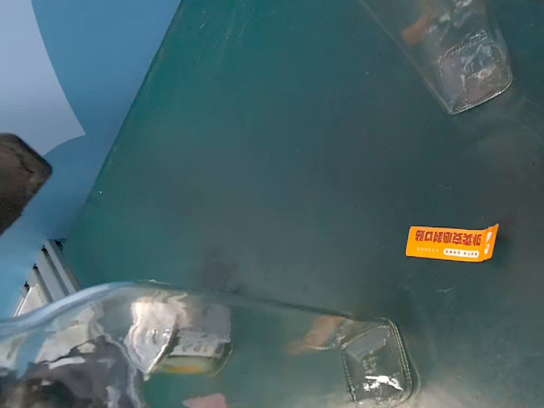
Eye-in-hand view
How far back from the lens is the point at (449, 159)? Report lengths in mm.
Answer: 285 millimetres
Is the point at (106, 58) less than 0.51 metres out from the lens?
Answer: No
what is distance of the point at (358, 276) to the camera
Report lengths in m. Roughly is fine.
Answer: 0.31 metres
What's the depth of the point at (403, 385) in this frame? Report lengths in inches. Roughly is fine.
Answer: 10 inches
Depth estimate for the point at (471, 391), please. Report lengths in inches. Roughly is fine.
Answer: 9 inches
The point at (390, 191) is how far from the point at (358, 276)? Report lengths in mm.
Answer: 68 millimetres
